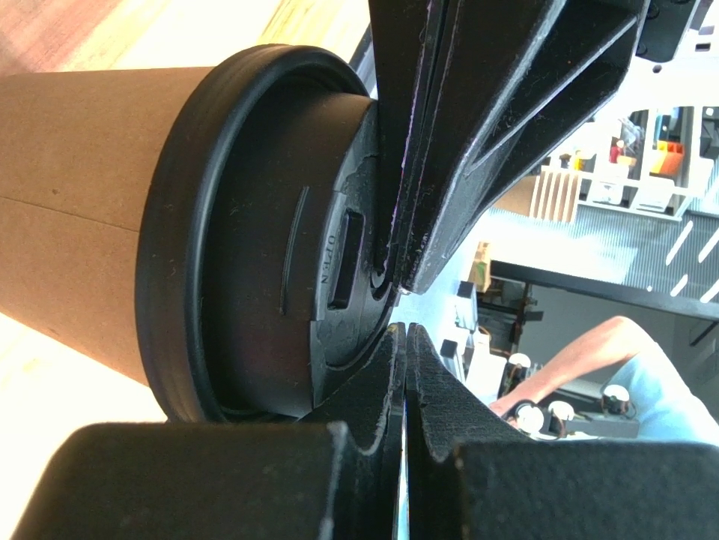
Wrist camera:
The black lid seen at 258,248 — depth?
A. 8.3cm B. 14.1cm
A.
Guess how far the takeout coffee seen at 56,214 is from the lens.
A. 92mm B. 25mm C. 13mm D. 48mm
A.
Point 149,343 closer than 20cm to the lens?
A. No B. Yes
B.
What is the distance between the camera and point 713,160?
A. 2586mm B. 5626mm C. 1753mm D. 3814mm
D.
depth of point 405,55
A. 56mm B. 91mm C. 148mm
B.
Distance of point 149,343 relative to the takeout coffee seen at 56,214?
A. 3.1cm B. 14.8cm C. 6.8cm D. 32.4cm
A.
